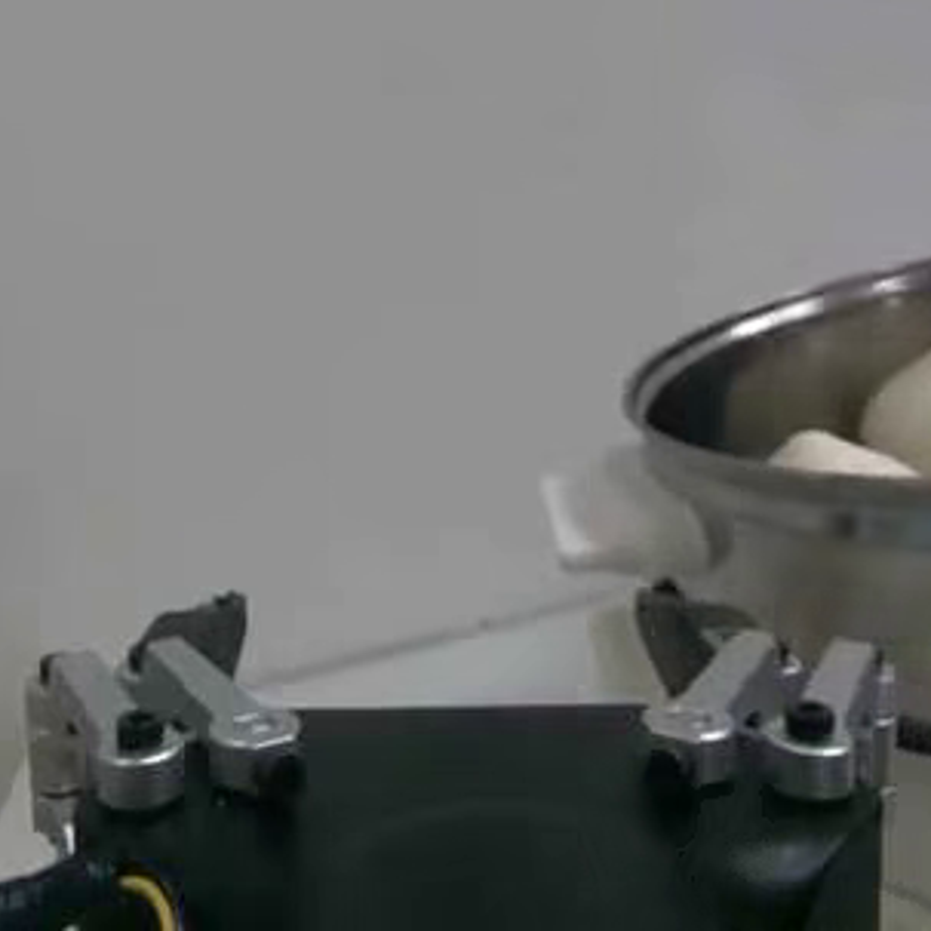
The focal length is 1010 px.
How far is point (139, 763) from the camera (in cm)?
15.1
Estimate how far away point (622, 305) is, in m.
0.671
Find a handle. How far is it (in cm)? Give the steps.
Position in the image: (622, 520)
Edges: (553, 539), (683, 502)
Size in the image = sqrt((683 - 553)**2 + (539 - 502)**2) = 135 px
Actual size ~ 4.3 cm
Depth = focal length * actual size / size in the image = 1010 * 4.3 / 135 = 32.2 cm
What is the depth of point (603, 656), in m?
0.369
